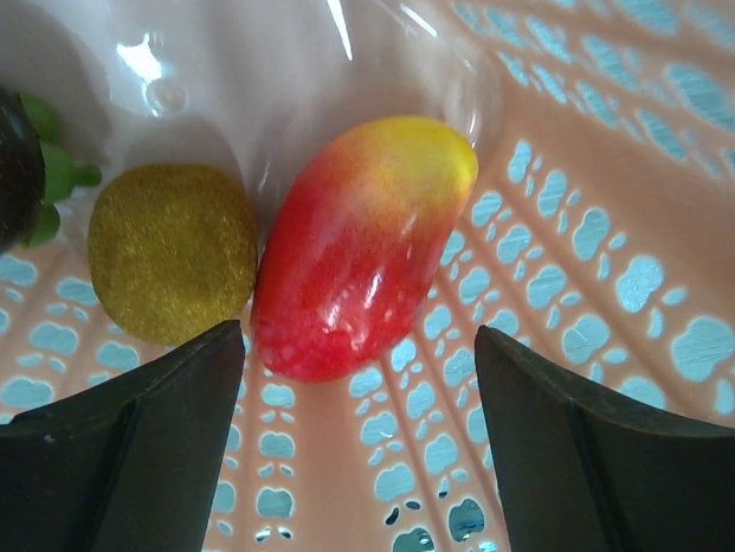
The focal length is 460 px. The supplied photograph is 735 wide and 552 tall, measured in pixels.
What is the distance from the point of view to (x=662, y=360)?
4.58 inches

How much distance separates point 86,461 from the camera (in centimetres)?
6.4

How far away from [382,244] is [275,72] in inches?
2.85

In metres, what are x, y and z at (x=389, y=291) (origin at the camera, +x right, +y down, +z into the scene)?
(0.008, 0.005, 0.157)

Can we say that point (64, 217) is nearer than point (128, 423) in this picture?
No

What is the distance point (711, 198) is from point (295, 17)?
0.130 metres

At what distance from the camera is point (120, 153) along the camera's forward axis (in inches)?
6.66

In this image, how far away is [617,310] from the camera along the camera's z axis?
129mm

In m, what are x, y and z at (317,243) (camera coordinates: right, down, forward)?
(-0.016, -0.011, 0.152)

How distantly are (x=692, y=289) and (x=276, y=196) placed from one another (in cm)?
14.3

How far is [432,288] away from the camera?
0.637 ft

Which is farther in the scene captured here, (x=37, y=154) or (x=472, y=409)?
(x=472, y=409)

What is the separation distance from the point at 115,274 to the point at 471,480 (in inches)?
5.32

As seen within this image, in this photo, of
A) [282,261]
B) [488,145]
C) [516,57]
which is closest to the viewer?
[516,57]

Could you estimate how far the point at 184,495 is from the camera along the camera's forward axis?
99 mm

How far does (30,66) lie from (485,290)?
171 mm

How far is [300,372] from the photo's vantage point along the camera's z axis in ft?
0.595

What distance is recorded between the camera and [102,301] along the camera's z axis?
6.30 inches

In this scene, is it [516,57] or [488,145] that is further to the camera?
[488,145]

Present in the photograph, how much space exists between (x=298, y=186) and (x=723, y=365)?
128 mm

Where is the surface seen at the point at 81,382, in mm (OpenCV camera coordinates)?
(-99, 37, 158)

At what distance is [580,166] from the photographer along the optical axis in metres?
0.142

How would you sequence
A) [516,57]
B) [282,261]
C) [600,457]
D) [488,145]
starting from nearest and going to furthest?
1. [600,457]
2. [516,57]
3. [282,261]
4. [488,145]
